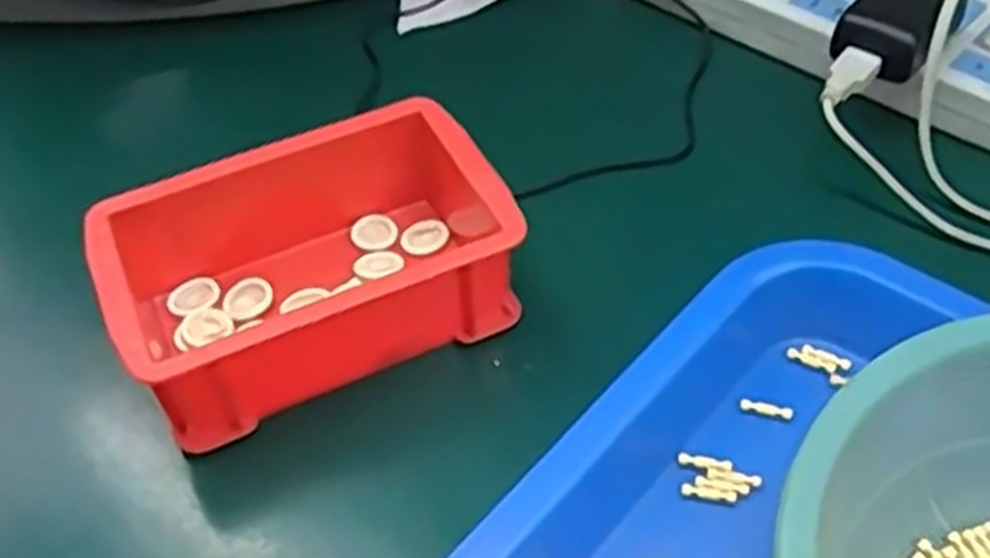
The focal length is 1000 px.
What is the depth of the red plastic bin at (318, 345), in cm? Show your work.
Endpoints: (112, 346), (507, 185)
Actual size ≈ 16.8 cm
Apparent size = √((507 − 112)² + (346 − 185)²) = 427 px
Distance from the camera = focal length × actual size ÷ apparent size = 1000 × 16.8 ÷ 427 = 39.3 cm
